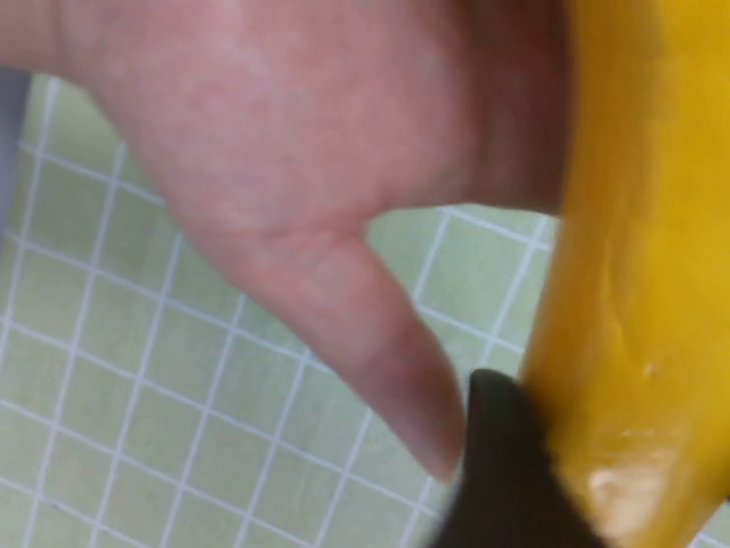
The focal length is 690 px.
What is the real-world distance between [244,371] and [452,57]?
274 mm

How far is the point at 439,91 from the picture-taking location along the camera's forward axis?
0.338 feet

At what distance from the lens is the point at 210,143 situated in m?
0.098

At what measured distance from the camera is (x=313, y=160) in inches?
4.00

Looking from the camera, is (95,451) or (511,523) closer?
(511,523)

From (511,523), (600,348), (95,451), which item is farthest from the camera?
(95,451)

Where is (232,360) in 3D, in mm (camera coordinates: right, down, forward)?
(-66, 36, 355)

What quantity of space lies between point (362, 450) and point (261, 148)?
0.268m

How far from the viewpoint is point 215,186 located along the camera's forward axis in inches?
4.02

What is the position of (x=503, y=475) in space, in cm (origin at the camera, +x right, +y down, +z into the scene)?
(1.6, 2.1, 7.8)

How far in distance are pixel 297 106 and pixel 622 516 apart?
73 millimetres

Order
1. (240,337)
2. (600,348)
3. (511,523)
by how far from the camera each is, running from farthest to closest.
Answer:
(240,337) → (600,348) → (511,523)

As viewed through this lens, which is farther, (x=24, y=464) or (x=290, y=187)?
(x=24, y=464)

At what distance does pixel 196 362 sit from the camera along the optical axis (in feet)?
1.183

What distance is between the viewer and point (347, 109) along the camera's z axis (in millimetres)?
100

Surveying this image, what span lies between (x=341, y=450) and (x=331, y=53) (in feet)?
0.914

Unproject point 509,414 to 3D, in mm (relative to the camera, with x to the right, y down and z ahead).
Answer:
(20, 17, 95)

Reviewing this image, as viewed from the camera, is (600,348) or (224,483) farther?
(224,483)

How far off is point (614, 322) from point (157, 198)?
29.2 cm

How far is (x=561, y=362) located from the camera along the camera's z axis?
0.324 feet

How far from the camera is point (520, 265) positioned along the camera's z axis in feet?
1.009

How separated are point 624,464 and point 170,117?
7.8 cm

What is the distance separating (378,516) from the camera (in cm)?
35.3
